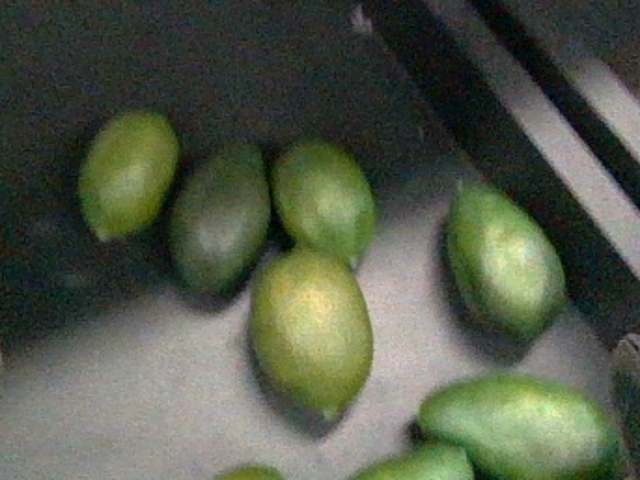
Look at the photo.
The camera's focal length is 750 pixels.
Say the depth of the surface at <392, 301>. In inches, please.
I'd say 17 in.
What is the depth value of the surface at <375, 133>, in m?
Close to 0.49 m.
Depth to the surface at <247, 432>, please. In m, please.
Somewhere near 0.39 m.
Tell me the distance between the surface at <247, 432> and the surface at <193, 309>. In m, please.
It's about 0.07 m.
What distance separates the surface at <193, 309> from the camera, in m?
Roughly 0.42 m.
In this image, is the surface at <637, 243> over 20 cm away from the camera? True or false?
True.
